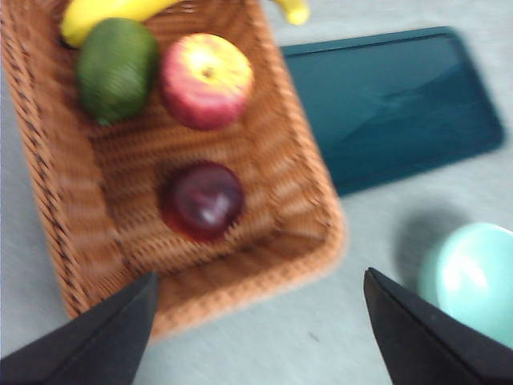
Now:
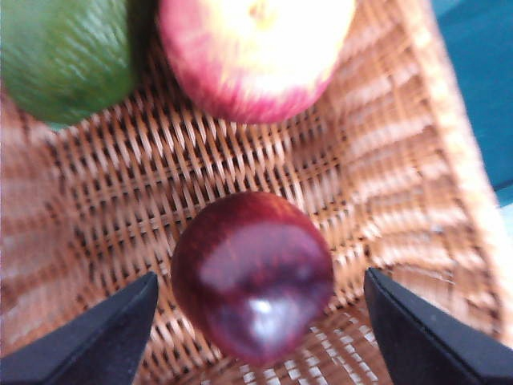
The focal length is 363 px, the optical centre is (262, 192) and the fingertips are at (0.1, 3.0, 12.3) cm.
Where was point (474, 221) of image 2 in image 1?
[316, 178]
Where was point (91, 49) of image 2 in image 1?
[127, 82]
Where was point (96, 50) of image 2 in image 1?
[129, 83]
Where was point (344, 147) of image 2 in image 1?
[255, 150]
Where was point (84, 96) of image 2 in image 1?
[120, 106]
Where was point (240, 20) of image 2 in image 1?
[198, 74]
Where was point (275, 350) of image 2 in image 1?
[216, 227]
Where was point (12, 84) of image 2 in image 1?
[87, 98]
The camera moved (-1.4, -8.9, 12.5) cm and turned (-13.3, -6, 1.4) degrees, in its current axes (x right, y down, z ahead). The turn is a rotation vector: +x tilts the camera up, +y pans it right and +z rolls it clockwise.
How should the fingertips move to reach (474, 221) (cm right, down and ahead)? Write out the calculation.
Same point in image 1: (316, 178)
Lens distortion: small
With the camera's turn undone = (316, 178) rotated by (13.3, 6, -1.4) degrees = (357, 88)
Parallax in y = 88 - 221 = -133 px
Pixels from centre = 88 - 192 = -104 px
Depth = (focal length * move down - pixels from centre * move ahead) / parallax = (363 * (-8.9) - (-104) * 12.5) / (-133) = (-3230.7 - (-1300)) / (-133) = -1930.7 / (-133) = 14.5 cm
Right of the camera = (x - centre x) * depth / focal length = (474 - 262) * 14.5 / 363 = 8.5 cm
Down from the camera = (y - centre y) * depth / focal length = (221 - 192) * 14.5 / 363 = 1.2 cm
From the fingertips = (right, down, depth) - fingertips = (8.5, 1.2, 14.5) - (0.1, 3.0, 12.3) = (8.4, -1.8, 2.2) cm
Between the fingers? no
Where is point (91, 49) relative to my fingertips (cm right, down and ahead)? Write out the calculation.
Same point in image 1: (127, 82)
Lens distortion: small
With the camera's turn undone = (127, 82) rotated by (13.3, 6, -1.4) degrees = (154, -10)
Parallax in x = 154 - 91 = 63 px
Pixels from centre = 154 - 262 = -108 px
Depth = (focal length * move right - pixels from centre * move ahead) / parallax = (363 * (-1.4) - (-108) * 12.5) / 63 = (-508.2 - (-1350)) / 63 = 841.8 / 63 = 13.4 cm
Right of the camera = (x - centre x) * depth / focal length = (91 - 262) * 13.4 / 363 = -6.3 cm
Down from the camera = (y - centre y) * depth / focal length = (49 - 192) * 13.4 / 363 = -5.3 cm
From the fingertips = (right, down, depth) - fingertips = (-6.3, -5.3, 13.4) - (0.1, 3.0, 12.3) = (-6.4, -8.3, 1.1) cm
Between the fingers? no
